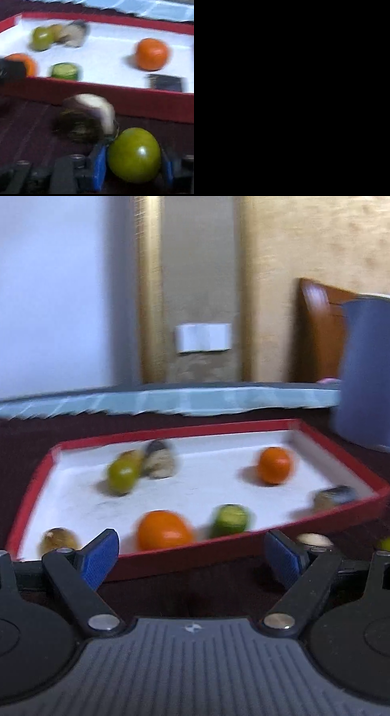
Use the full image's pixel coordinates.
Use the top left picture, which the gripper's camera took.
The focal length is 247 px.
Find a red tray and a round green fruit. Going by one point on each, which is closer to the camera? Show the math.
Red tray: pixel (184, 108), depth: about 20.0 cm
Round green fruit: pixel (134, 156), depth: about 12.1 cm
Depths: 12.1 < 20.0
Closer to the camera: round green fruit
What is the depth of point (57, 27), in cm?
33.5
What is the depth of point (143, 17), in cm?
48.4
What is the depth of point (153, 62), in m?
0.27
